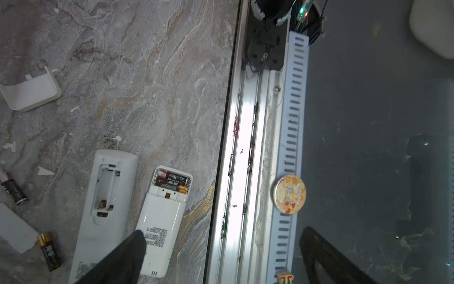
Along the approach direction, how far must the gripper still advance to reach the long remote @ 108,209? Give it in inches. Round it. Don't use digits. Answer: Three inches.
Along the approach direction, how far must the gripper still advance to reach the short remote @ 162,228? Give it in inches. Round it. Don't use digits. Answer: Three inches.
What direction, left or right, puts the gripper in line with the long remote @ 108,209? Answer: Left.
If you want to line up with the short remote @ 162,228, is it a left or a right move? Answer: Left.
